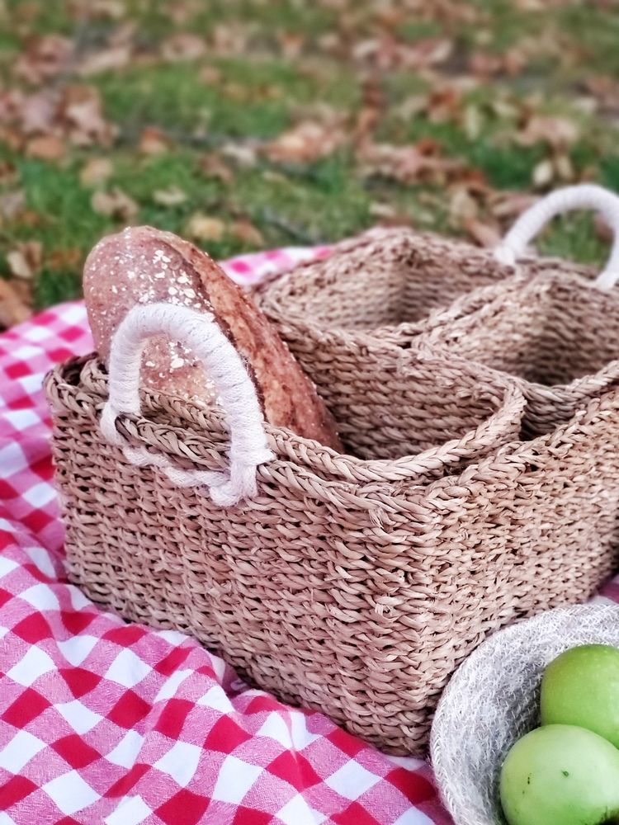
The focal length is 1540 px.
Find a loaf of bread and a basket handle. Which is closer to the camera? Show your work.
Loaf of bread: at (205, 293), depth ≈ 92.7 cm
Basket handle: at (221, 379), depth ≈ 80.7 cm
Depths: 80.7 < 92.7
Closer to the camera: basket handle
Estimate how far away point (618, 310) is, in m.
1.036
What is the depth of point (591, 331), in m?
1.057
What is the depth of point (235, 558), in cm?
85.6
